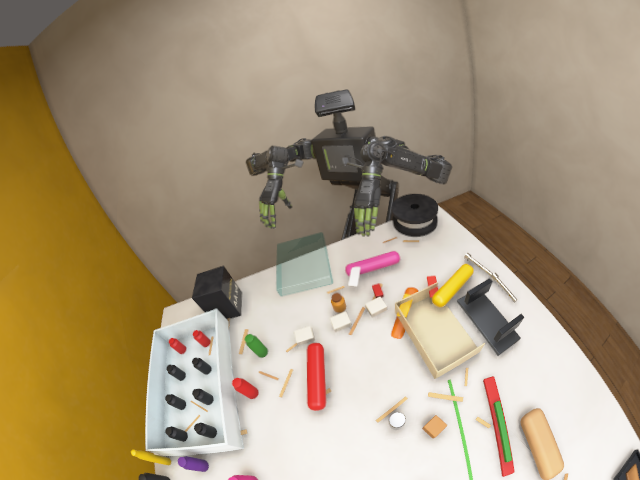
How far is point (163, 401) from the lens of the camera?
69.9cm

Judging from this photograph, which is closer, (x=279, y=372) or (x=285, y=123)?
(x=279, y=372)

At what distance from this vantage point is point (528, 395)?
1.527 feet

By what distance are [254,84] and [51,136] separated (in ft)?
4.72

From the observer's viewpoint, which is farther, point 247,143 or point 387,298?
point 247,143

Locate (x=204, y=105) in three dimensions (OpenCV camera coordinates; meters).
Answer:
(-0.708, -0.825, 1.334)

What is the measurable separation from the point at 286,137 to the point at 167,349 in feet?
4.64

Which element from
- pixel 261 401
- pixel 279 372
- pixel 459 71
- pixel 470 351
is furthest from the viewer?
pixel 459 71

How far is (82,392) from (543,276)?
2.97 meters

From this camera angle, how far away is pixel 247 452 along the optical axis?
21.84 inches

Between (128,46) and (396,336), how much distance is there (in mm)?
2017

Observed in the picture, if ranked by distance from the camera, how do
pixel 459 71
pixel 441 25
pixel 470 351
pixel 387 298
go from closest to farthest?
1. pixel 470 351
2. pixel 387 298
3. pixel 441 25
4. pixel 459 71

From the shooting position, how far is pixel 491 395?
0.51 meters

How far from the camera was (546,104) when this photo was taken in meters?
1.10

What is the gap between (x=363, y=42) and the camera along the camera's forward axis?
1.34 meters

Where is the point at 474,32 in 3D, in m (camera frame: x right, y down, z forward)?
(1.231, -1.653, 1.330)

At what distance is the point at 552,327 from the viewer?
0.57m

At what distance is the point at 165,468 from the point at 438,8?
2.95 m

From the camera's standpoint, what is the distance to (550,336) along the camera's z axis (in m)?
0.56

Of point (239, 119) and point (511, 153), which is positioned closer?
point (239, 119)

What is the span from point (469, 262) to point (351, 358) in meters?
0.57

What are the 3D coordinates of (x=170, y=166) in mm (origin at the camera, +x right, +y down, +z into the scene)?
(-994, -489, 1480)

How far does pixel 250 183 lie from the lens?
173.4 cm
